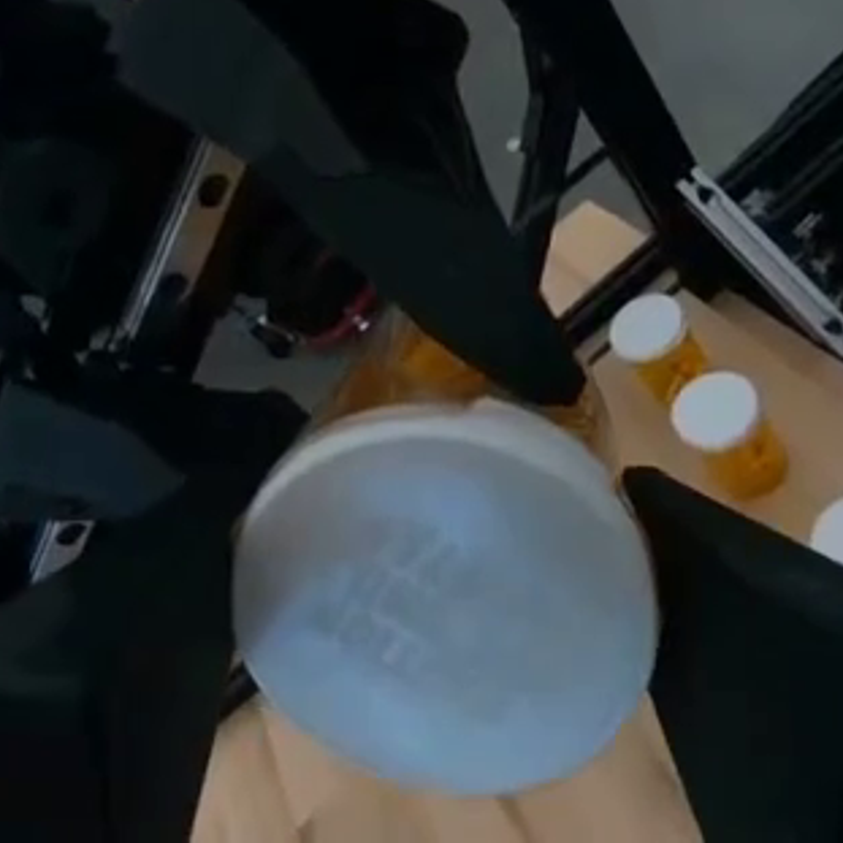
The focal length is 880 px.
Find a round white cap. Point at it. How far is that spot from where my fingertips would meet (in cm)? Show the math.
Where the fingertips would meet: at (442, 516), depth ≈ 11.0 cm
Round white cap: at (448, 627), depth ≈ 9.2 cm
Forward = object depth − fingertip depth = 9.2 − 11.0 = -1.8 cm
Right of the fingertips ≈ -0.1 cm
Down from the fingertips ≈ 0.9 cm
Distance = √(forward² + right² + down²) = √((-1.8)² + (-0.1)² + 0.9²) = 2.0 cm
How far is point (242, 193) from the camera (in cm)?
16.2
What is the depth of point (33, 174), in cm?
15.6
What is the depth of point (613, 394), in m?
0.61
